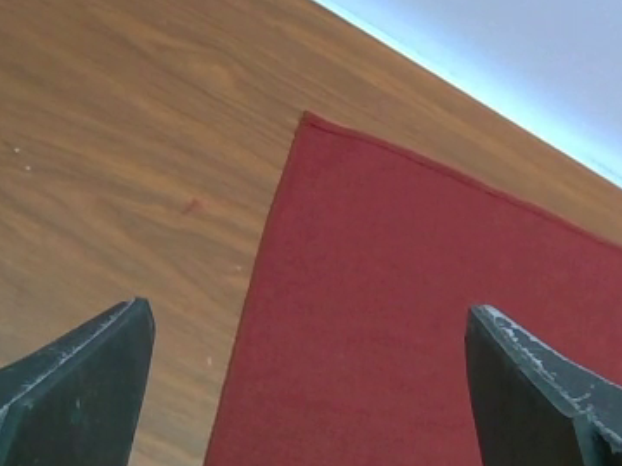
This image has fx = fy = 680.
Which is the more distant of the point at (595, 45) and the point at (89, 442)?
A: the point at (89, 442)
B: the point at (595, 45)
Answer:
B
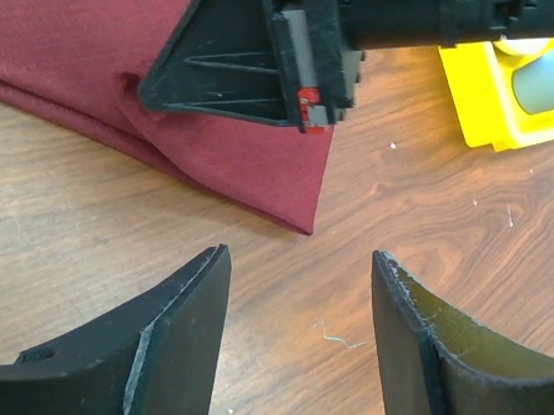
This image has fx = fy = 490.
Which is the more distant of the point at (43, 251) and the point at (231, 317)?
A: the point at (43, 251)
B: the point at (231, 317)
Answer:
B
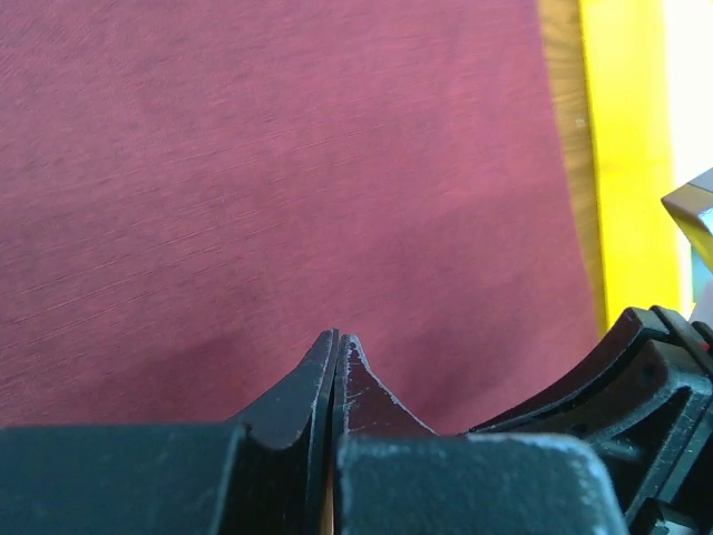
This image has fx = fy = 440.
Which is the more distant of the point at (432, 38) and the point at (238, 504)?
A: the point at (238, 504)
B: the point at (432, 38)
Answer:
B
